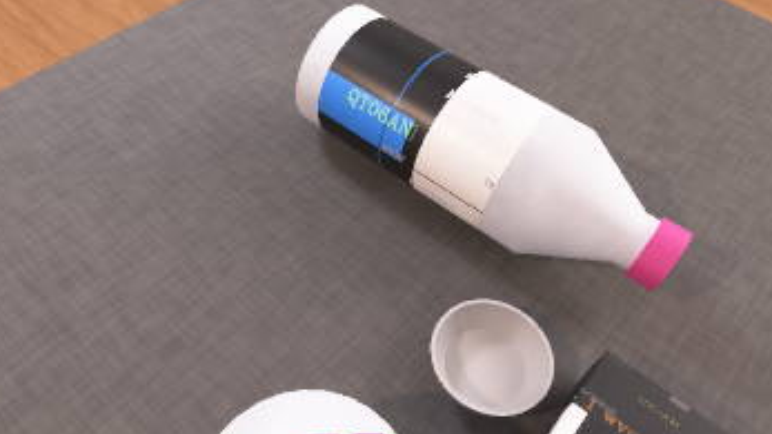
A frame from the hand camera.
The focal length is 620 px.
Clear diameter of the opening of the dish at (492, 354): 4.7 cm
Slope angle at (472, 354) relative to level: 0°
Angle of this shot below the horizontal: 53°
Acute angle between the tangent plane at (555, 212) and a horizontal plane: 61°
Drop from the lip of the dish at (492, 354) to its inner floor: 1.3 cm
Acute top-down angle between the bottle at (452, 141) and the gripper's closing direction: 41°
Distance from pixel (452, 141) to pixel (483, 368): 9.8 cm
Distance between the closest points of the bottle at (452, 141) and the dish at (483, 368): 2.6 cm
